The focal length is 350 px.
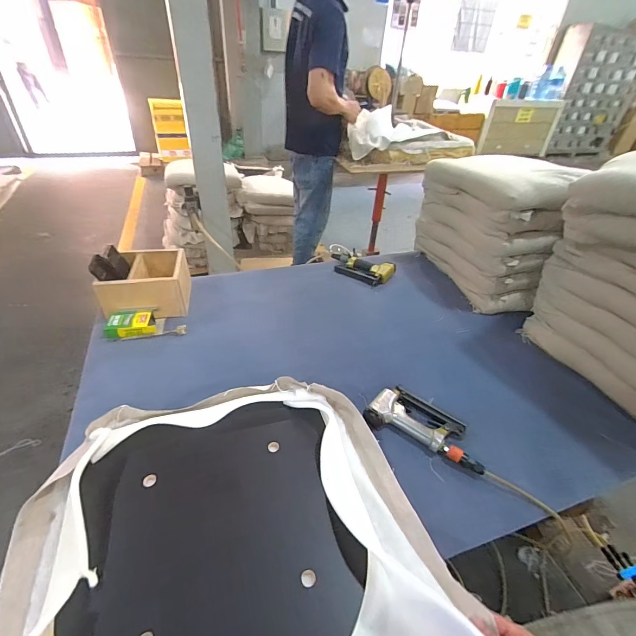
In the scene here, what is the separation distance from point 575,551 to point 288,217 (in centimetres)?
222.6

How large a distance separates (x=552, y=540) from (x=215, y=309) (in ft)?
4.83

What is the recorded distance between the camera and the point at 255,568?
20.37 inches

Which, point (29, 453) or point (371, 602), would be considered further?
point (29, 453)

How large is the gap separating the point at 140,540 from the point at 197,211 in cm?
138.1

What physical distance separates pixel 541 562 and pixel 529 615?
0.563 ft

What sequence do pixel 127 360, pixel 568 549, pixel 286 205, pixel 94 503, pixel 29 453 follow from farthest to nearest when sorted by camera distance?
pixel 286 205 > pixel 29 453 > pixel 568 549 > pixel 127 360 > pixel 94 503

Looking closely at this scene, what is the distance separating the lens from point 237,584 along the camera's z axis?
1.646ft

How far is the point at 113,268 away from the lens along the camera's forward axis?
0.95m

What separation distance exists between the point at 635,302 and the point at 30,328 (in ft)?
8.70

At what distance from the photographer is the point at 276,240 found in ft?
8.24

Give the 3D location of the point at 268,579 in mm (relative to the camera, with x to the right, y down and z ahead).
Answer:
(-72, 383, 507)

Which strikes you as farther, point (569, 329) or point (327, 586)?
point (569, 329)

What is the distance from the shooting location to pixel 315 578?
0.51m

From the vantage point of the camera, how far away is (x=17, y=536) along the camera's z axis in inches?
20.93

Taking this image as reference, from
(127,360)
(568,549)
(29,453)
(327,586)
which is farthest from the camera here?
(29,453)

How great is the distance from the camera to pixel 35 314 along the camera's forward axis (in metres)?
2.07

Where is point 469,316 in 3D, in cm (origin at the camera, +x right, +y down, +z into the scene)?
(48.7, -0.6, 111.1)

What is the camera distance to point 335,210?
2710mm

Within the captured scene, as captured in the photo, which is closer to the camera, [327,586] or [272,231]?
[327,586]

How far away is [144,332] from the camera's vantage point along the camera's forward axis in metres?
0.95

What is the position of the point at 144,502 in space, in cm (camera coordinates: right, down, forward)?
(-28.9, 30.7, 57.6)

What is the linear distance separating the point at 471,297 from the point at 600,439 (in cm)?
52.5
